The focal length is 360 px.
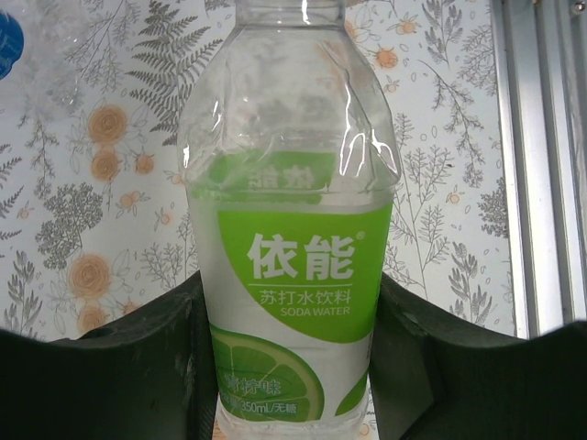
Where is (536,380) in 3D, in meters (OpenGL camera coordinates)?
(0.028, -0.019, -0.041)

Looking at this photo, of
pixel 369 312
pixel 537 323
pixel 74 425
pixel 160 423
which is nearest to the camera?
pixel 74 425

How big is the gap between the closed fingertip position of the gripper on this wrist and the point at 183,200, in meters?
0.214

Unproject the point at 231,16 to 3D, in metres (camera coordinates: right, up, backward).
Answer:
(-0.058, 0.203, -0.355)

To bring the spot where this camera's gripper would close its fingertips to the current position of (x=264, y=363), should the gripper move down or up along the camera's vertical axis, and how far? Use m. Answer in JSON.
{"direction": "down", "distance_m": 0.021}

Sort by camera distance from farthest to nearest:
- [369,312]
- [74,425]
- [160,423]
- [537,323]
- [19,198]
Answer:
[19,198], [537,323], [369,312], [160,423], [74,425]

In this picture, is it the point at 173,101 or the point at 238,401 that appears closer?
the point at 238,401

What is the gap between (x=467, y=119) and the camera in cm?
32.7

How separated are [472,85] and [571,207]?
0.139 metres

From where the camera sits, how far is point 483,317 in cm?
30.5

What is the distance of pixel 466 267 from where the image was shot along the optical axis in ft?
1.021

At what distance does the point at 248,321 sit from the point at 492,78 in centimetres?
34.7

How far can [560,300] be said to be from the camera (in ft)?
0.995

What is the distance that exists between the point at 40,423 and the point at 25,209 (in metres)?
0.375

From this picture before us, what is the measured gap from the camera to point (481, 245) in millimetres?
313

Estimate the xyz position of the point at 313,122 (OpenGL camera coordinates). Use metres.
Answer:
(0.006, 0.024, -0.087)

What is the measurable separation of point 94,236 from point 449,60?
0.373 m

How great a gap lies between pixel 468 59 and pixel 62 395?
390mm

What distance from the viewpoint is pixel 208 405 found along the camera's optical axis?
0.112 meters

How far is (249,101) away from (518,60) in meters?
0.349

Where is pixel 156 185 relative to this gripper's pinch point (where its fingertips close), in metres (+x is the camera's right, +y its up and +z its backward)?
(-0.127, 0.052, -0.189)

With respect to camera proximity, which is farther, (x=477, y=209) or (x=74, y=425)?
(x=477, y=209)

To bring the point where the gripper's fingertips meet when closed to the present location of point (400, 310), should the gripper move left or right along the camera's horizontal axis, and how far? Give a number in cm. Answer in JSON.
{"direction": "right", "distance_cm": 2.6}

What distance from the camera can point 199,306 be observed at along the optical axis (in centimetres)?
10.2

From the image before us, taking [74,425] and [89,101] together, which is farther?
[89,101]

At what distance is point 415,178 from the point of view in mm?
323

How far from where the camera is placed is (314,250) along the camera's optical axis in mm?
87
